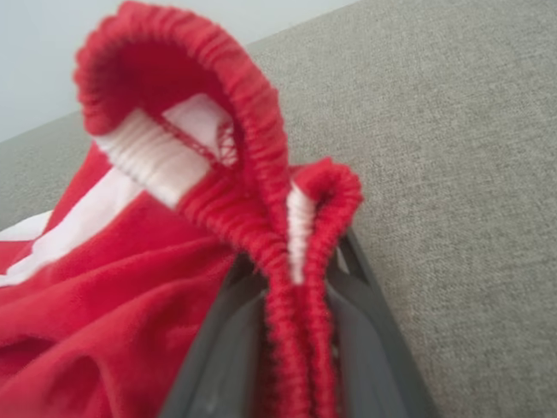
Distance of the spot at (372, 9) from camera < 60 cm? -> Yes.
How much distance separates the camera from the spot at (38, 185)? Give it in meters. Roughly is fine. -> 0.26 m.
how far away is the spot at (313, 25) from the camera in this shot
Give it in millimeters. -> 278 mm.
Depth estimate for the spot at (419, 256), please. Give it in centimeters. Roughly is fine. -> 12 cm.
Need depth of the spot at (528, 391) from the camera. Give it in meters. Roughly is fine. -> 0.09 m.
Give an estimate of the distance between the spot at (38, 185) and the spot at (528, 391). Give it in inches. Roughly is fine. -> 10 in.
